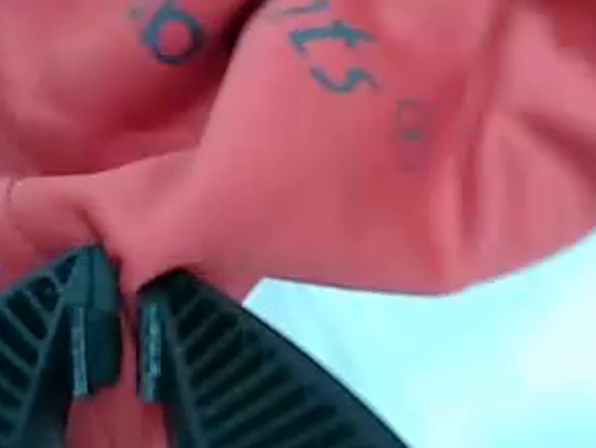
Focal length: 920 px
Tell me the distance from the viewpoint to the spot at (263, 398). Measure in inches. 4.0 inches
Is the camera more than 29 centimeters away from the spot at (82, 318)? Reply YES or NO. NO
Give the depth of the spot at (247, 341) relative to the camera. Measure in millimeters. 114 millimeters
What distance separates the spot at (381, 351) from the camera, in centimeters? 23.6 centimeters
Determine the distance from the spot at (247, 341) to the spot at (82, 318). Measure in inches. 0.9 inches
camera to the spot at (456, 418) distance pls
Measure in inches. 9.3 inches
